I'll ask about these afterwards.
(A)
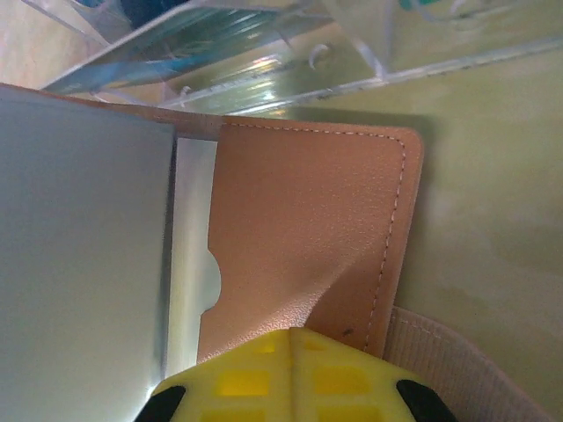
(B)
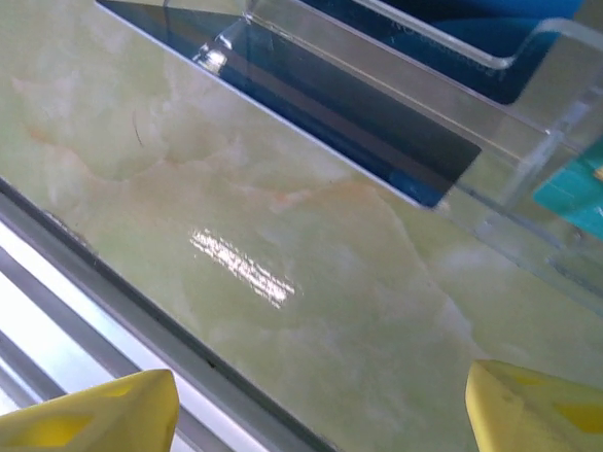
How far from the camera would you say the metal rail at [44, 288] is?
159 millimeters
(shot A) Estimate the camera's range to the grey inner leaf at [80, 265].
88 millimeters
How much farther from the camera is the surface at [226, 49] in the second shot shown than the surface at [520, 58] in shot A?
67 millimeters
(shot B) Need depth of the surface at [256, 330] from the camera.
131 millimeters
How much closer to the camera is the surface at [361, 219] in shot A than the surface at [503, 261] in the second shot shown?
26 millimeters
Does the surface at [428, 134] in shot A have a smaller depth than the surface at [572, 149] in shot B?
yes
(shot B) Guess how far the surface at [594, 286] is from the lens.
99 millimeters
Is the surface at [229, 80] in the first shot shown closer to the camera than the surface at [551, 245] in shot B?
no
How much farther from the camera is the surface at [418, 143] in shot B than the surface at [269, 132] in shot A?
22 millimeters
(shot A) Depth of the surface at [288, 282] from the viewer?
91 millimeters
